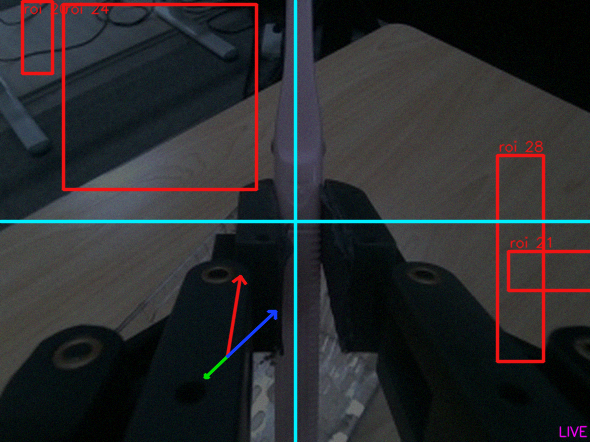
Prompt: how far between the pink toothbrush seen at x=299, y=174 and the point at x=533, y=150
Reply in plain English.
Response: That's roughly 349 millimeters.

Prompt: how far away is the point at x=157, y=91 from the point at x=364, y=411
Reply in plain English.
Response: About 1343 millimeters.

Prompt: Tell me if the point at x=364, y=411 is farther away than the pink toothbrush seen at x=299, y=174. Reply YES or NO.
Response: YES

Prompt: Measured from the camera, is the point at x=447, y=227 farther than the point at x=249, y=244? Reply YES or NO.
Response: YES

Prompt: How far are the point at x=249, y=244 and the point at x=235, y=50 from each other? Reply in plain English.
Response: They're about 1559 millimeters apart.

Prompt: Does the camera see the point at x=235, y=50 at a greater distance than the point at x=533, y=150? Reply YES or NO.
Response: YES

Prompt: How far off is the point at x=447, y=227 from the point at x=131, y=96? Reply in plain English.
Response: It's about 1285 millimeters.

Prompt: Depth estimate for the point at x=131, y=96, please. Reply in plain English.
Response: About 1323 millimeters from the camera.

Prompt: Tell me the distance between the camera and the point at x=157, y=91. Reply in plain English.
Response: It's roughly 1343 millimeters from the lens.

